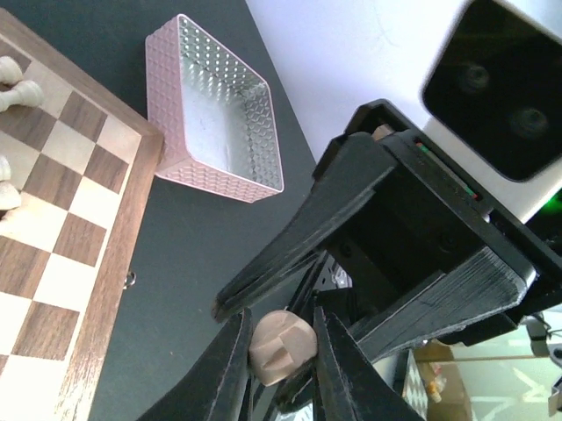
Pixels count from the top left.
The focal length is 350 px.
Of pixel (272, 32) and pixel (401, 201), the shallower in depth is pixel (401, 201).
By my estimate, pixel (466, 402) is 121 inches from the camera.
Measured from the camera, the closer of pixel (489, 243) and pixel (383, 289) is pixel (489, 243).
Seen from the camera, pixel (316, 74) lies at a depth of 27 inches.
The distance from pixel (383, 289) to pixel (466, 402) is 147 inches.
The camera is separated from pixel (387, 163) by 5 inches.
